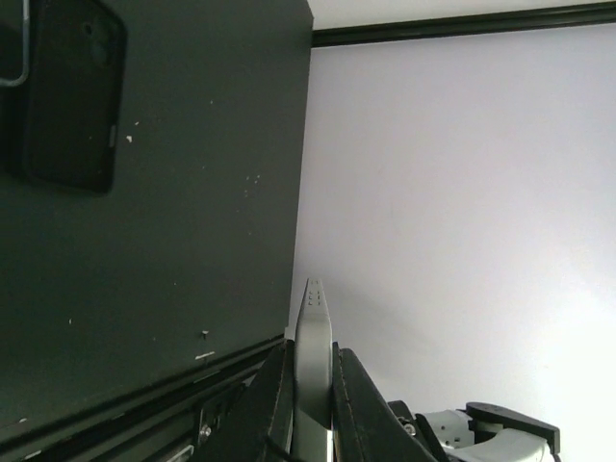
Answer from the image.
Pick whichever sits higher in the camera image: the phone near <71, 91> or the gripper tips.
the phone near <71, 91>
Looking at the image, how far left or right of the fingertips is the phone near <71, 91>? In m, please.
0.178 to the left
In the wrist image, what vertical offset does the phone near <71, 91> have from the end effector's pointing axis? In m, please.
0.047 up
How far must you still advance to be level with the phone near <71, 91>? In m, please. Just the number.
0.219
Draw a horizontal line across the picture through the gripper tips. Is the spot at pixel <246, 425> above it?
no
